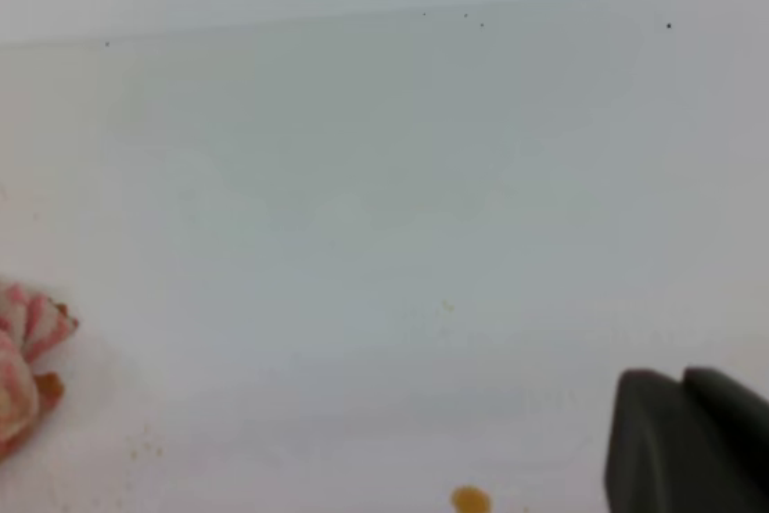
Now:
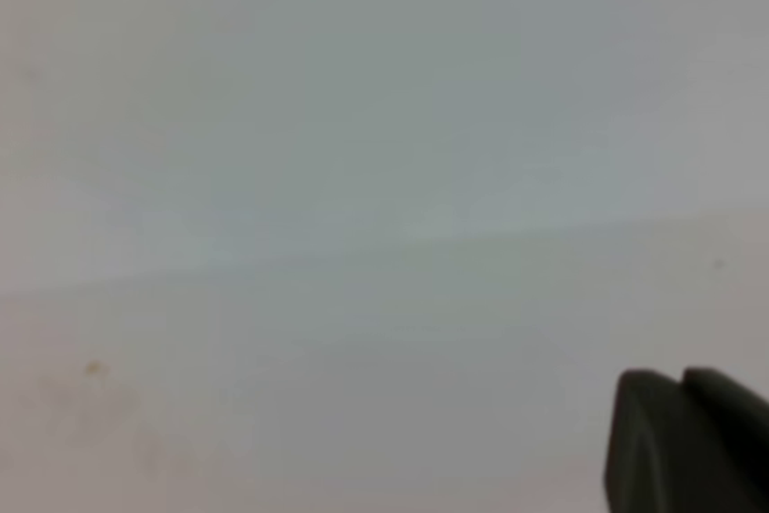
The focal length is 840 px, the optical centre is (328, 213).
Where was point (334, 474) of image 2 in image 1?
[222, 144]
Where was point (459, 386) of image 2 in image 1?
[375, 70]
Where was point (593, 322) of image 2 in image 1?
[532, 19]
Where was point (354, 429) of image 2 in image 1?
[248, 105]
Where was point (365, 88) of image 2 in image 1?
out of view
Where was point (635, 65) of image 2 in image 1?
out of view
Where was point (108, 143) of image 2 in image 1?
out of view
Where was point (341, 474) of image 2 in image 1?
[230, 144]
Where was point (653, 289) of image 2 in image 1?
out of view
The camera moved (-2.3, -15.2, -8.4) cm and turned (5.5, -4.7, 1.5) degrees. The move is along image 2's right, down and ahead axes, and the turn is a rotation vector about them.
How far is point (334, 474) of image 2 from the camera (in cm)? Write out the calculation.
Same point in image 1: (222, 144)
Lens distortion: small
Without the rotation = (222, 144) rotated by (-5.5, 4.7, -1.5) degrees = (291, 227)
Disparity in y = 227 - 474 = -247 px
Pixels from centre = 227 - 213 = 14 px
Depth = (focal length * move down - pixels from centre * move ahead) / disparity = (840 * (-15.2) - 14 * (-8.4)) / (-247) = (-12768 - (-117.6)) / (-247) = -12650.4 / (-247) = 51.2 cm
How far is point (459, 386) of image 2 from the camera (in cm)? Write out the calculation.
Same point in image 1: (375, 70)
Lens distortion: small
Without the rotation = (375, 70) rotated by (-5.5, 4.7, -1.5) degrees = (441, 149)
Disparity in y = 149 - 386 = -237 px
Pixels from centre = 149 - 213 = -64 px
Depth = (focal length * move down - pixels from centre * move ahead) / disparity = (840 * (-15.2) - (-64) * (-8.4)) / (-237) = (-12768 - 537.6) / (-237) = -13305.6 / (-237) = 56.1 cm
